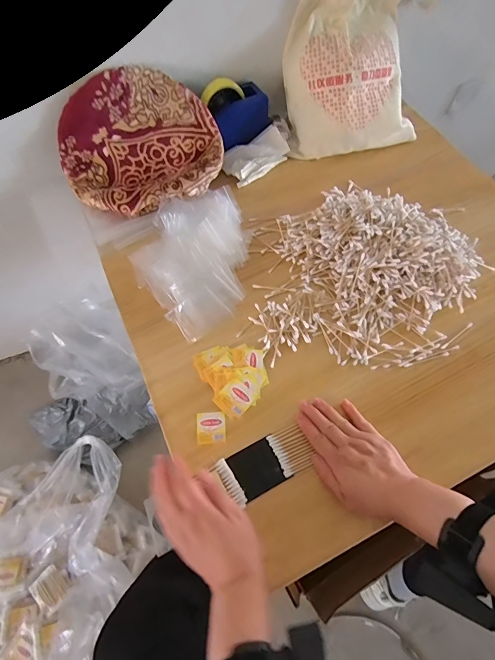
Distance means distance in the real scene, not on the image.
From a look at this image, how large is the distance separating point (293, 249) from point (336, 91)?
1.041 feet

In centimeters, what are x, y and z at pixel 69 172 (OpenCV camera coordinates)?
(-32.5, -28.9, 67.1)

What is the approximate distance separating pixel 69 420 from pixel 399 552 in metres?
0.813

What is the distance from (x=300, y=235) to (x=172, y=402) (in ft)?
1.157

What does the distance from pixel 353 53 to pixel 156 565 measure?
0.882m

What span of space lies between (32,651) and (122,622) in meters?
0.415

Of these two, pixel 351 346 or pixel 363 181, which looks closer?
pixel 351 346

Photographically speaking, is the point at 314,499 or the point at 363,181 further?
the point at 363,181

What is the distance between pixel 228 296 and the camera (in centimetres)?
60.3

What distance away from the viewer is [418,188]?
762 millimetres

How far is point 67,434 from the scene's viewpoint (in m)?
0.946

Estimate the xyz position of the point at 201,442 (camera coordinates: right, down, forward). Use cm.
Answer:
(-6.2, 15.3, 49.6)

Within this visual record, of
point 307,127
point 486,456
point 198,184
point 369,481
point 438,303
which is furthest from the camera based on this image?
point 307,127

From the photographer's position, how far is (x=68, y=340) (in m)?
0.858

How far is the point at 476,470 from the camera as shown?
500mm

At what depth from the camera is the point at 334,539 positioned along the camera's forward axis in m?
0.440

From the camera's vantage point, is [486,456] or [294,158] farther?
[294,158]

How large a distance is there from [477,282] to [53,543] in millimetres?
942

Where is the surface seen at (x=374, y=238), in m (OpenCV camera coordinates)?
(0.205, -0.148, 0.592)

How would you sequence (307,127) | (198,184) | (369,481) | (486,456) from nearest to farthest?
(369,481), (486,456), (198,184), (307,127)

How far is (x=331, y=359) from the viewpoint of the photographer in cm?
55.8

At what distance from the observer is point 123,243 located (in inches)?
25.79

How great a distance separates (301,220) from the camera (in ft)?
2.229
